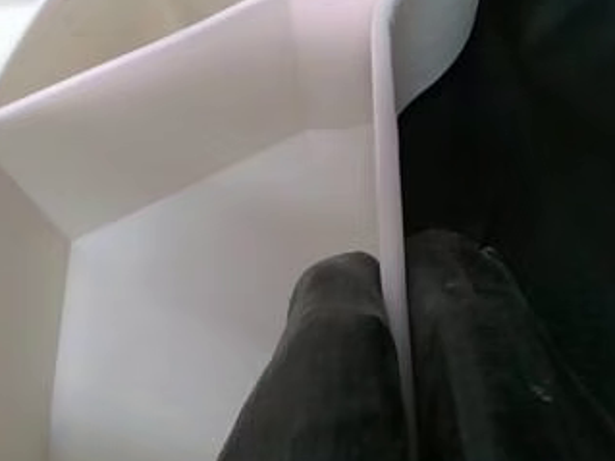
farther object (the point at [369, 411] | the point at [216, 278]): The point at [216, 278].
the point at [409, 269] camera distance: 0.08 metres.
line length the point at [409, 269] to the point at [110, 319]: 0.07 metres.
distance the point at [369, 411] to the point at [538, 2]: 0.11 metres.
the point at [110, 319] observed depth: 0.14 metres.
